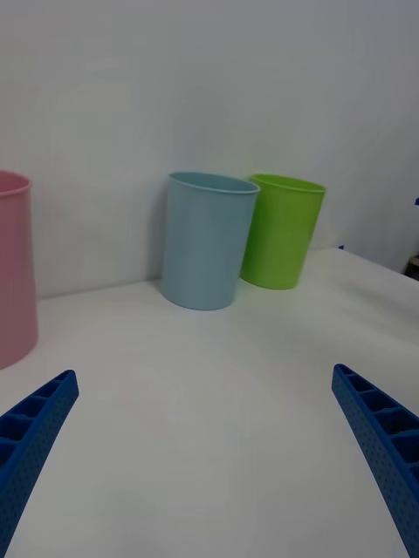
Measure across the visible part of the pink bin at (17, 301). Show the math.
True size ≈ 23.0 cm
Edge pixels: (18, 175), (18, 359)
Size in pixels = 359 − 175 = 184 px
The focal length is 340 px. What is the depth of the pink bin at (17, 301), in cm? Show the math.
Distance from the camera = focal length × true size / size in pixels = 340 × 23.0 / 184 = 42.5 cm
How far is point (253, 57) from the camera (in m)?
0.607
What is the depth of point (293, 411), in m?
0.420
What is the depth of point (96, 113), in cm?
50.1
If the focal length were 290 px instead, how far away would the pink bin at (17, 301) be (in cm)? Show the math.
Distance from the camera = focal length × true size / size in pixels = 290 × 23.0 / 184 = 36.2 cm
